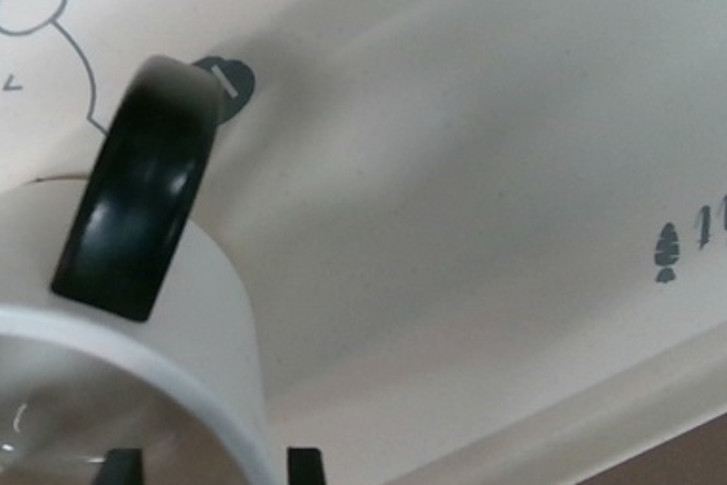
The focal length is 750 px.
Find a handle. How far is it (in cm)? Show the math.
Location: (150, 163)
Endpoints: (94, 169), (193, 204)
Apparent span = √((193 − 94)² + (204 − 169)²) = 105 px
True span ≈ 1.6 cm
Depth = focal length × true span ÷ apparent span = 750 × 1.6 ÷ 105 = 11.4 cm
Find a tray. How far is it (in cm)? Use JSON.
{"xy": [526, 10], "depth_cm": 17.9}
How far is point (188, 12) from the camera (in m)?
0.175
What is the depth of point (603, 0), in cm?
17.9
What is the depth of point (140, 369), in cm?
10.7
